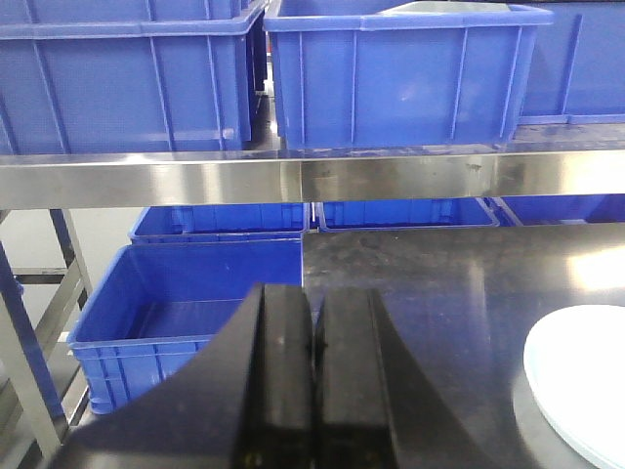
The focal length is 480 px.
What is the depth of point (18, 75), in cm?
58.7
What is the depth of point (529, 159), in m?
0.59
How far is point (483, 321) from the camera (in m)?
0.47
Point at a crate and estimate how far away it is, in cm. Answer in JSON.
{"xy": [365, 77], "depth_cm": 61.0}
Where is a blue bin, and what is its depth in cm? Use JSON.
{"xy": [200, 224], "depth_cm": 143.0}
